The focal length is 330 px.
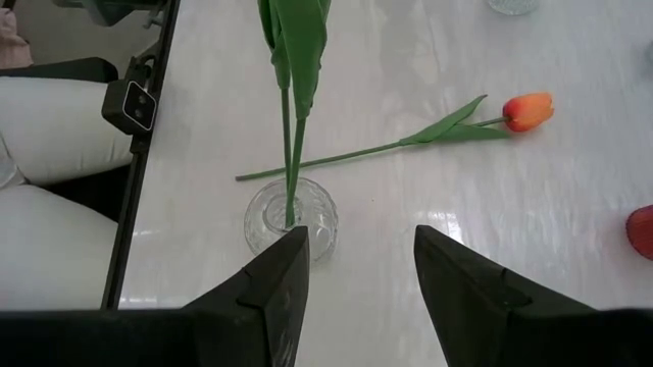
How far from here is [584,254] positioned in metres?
0.290

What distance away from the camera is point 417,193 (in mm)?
325

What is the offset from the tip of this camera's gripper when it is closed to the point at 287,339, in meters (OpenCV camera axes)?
(-0.021, 0.017, -0.033)

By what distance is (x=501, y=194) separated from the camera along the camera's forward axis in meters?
0.316

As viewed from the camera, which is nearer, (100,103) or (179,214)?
(179,214)

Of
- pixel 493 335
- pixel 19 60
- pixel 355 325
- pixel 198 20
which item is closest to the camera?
pixel 493 335

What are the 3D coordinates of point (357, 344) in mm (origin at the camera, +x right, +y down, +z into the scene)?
(23, 135, 282)

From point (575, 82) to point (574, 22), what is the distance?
0.274 feet

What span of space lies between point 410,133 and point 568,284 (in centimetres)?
19.7

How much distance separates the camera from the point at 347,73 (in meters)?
0.382

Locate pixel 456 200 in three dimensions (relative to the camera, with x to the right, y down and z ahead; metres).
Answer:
(0.121, 0.014, 0.318)

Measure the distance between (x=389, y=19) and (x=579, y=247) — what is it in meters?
0.319

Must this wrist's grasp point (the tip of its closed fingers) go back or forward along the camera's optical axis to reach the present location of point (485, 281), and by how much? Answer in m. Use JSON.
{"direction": "back", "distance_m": 0.041}

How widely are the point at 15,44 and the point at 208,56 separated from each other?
1.815 metres

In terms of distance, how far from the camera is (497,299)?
6.2cm

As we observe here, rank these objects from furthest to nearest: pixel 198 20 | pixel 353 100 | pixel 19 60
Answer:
1. pixel 19 60
2. pixel 198 20
3. pixel 353 100

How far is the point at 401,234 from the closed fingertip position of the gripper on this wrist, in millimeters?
212

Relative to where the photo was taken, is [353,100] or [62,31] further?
[62,31]

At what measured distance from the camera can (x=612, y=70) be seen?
1.152 ft

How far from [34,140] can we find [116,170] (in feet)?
0.423

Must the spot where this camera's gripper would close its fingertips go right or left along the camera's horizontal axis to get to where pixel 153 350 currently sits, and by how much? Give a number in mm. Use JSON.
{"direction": "left", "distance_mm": 30}

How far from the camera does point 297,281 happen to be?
0.084 m

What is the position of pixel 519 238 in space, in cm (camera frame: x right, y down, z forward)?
(17.2, 4.8, 30.0)

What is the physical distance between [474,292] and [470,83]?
1.134ft

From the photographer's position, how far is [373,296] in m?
0.295

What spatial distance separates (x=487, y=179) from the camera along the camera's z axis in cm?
32.2
